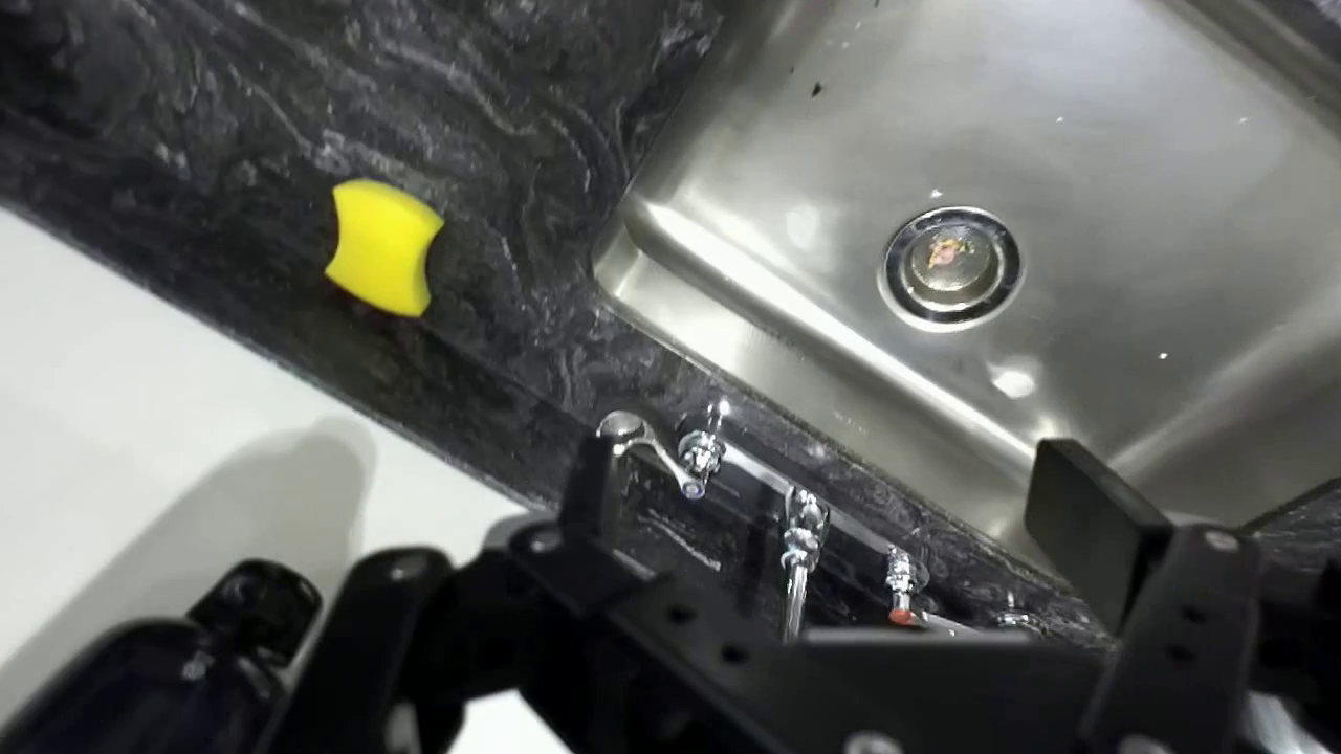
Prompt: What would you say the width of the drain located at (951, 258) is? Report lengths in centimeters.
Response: ~10.8 centimeters

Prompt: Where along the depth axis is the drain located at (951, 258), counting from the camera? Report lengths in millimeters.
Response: ~662 millimeters

